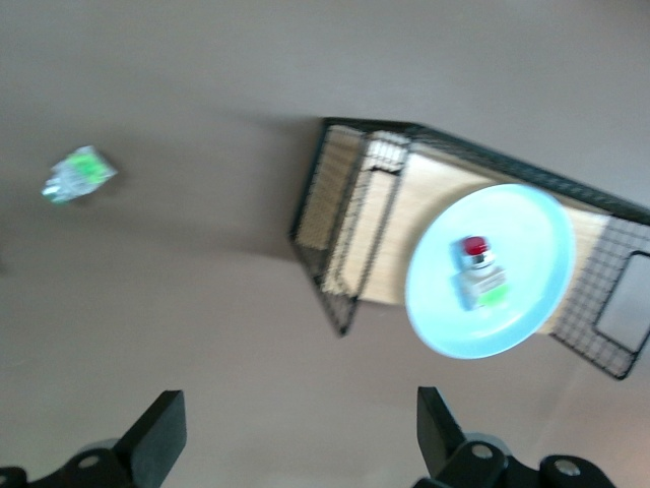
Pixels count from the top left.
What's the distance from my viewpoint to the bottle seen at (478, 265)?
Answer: approximately 0.365 m
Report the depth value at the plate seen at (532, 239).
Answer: approximately 0.402 m
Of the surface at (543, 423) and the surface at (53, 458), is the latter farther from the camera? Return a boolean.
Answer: false
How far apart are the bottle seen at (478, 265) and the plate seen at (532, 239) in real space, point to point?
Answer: approximately 0.083 m
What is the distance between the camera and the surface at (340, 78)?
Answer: approximately 0.465 m
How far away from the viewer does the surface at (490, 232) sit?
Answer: approximately 0.389 m
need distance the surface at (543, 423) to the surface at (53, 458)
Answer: approximately 0.836 m
